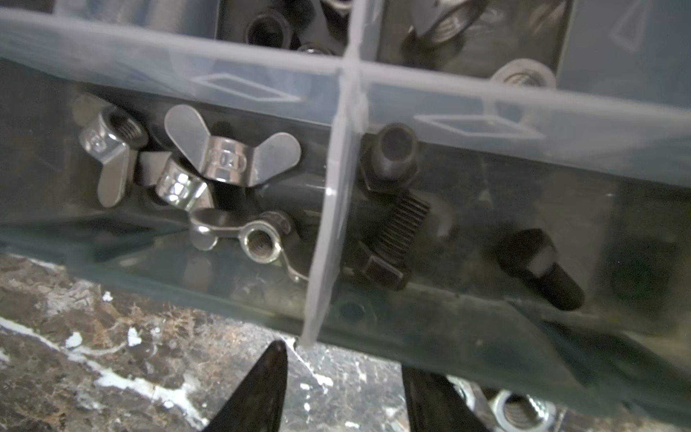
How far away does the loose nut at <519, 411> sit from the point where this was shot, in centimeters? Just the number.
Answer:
10.5
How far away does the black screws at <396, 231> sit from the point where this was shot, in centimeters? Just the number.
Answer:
9.3
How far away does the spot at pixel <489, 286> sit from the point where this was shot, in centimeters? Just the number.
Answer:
10.8
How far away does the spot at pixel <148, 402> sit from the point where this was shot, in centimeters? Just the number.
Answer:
13.7
